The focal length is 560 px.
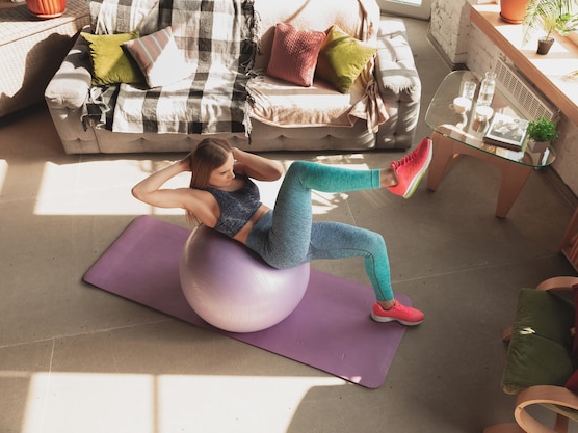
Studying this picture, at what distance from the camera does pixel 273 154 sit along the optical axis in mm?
3855

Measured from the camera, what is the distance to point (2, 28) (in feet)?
12.4

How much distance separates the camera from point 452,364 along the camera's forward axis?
8.67 feet

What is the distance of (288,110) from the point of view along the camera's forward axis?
139 inches

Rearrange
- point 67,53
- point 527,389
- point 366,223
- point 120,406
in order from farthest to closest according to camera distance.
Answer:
point 67,53
point 366,223
point 120,406
point 527,389

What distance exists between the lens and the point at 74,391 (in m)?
2.55

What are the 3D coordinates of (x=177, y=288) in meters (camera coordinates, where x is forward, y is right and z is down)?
(2.95, -0.59, 0.38)

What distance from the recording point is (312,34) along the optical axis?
3.71 metres

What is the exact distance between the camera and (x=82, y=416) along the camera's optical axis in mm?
2456

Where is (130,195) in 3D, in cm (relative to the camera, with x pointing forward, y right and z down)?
(352, -100, -13)

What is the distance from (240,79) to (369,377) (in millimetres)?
2184

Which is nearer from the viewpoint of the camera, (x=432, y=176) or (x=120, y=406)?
(x=120, y=406)

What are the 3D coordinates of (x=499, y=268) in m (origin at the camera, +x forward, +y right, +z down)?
(3.08, 1.16, 0.29)

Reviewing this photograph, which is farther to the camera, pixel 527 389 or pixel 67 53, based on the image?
pixel 67 53

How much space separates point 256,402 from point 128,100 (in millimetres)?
2073

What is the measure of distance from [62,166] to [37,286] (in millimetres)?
1042

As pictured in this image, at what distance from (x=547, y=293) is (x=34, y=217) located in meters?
2.84

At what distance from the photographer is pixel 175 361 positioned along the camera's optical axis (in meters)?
2.65

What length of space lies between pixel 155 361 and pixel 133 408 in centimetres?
24

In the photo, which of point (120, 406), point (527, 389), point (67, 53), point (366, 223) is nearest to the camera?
point (527, 389)

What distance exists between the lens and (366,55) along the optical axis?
11.9 feet

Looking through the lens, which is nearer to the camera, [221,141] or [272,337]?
[221,141]

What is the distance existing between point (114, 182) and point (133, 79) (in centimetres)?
70
